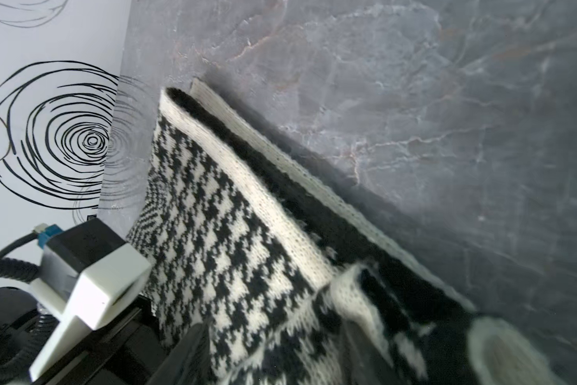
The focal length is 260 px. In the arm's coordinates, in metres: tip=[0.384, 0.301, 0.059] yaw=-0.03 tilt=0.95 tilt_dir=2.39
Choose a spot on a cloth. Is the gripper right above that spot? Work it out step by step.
Cloth: at (272, 262)
Going straight down, the gripper lands at: (310, 320)
Gap right in the image ≈ -0.033 m
Gap up in the image ≈ 0.017 m
Image right, in the arm's axes = (cos(yaw), sin(yaw)) = (cos(-0.03), sin(-0.03)) = (1.000, -0.030)
Image up, in the arm's axes = (-sin(yaw), cos(yaw)) = (0.030, 1.000)
Move = gap right · image right + gap up · image up = -0.033 · (1.000, -0.030) + 0.017 · (0.030, 1.000) = (-0.032, 0.018) m
Goal = tip + move = (0.384, 0.301) + (-0.032, 0.018) = (0.352, 0.319) m
Length of the move = √((-0.032)² + 0.018²) = 0.037 m
Lined up (within 0.02 m)? 0.037 ≥ 0.02, so no
